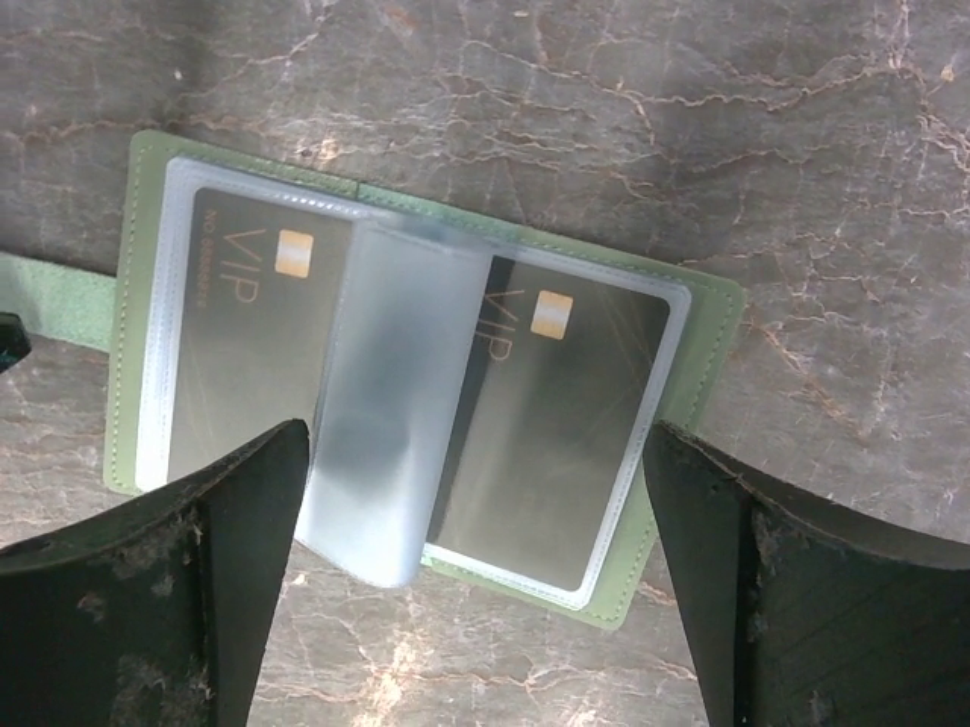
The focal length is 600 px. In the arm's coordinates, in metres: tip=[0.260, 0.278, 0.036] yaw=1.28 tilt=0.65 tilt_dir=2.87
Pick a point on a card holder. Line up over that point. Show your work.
Card holder: pixel (696, 379)
Spot straight below the gripper: (475, 407)
Error right in the picture ~ 0.064 m
Error up in the picture ~ 0.008 m
Picture right, in the arm's axes = (cos(yaw), sin(yaw)) = (cos(1.28), sin(1.28)) = (0.287, 0.958)
Picture up, in the arm's axes = (-sin(yaw), cos(yaw)) = (-0.958, 0.287)
Move = error right * picture right + error up * picture up = 0.064 * (0.287, 0.958) + 0.008 * (-0.958, 0.287) = (0.011, 0.064) m
New position = tip + move = (0.260, 0.278) + (0.011, 0.064) = (0.271, 0.342) m
Distance to move = sqrt(0.011**2 + 0.064**2) = 0.065 m
Lined up already (within 0.02 m)? 0.065 >= 0.02, so no
